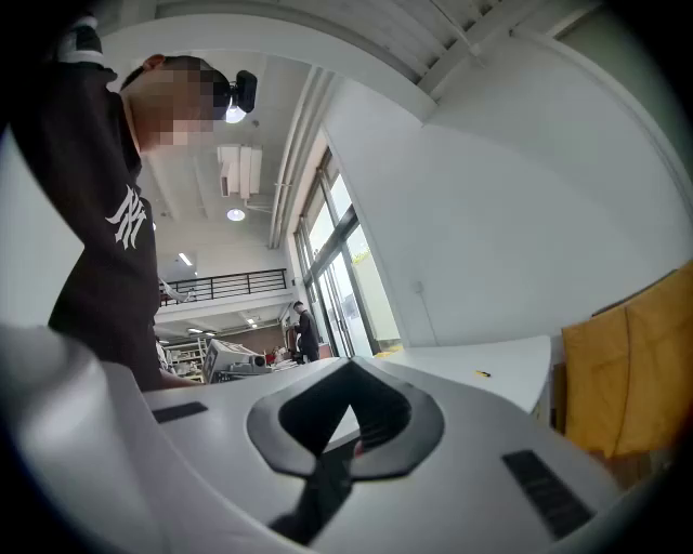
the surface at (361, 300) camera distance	2.76 m
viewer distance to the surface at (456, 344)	1.07 m
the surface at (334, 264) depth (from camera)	3.50 m
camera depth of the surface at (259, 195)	5.25 m
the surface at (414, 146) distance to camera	1.19 m
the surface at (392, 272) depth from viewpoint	1.63 m
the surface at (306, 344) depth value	2.85 m
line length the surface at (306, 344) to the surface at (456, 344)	2.49 m
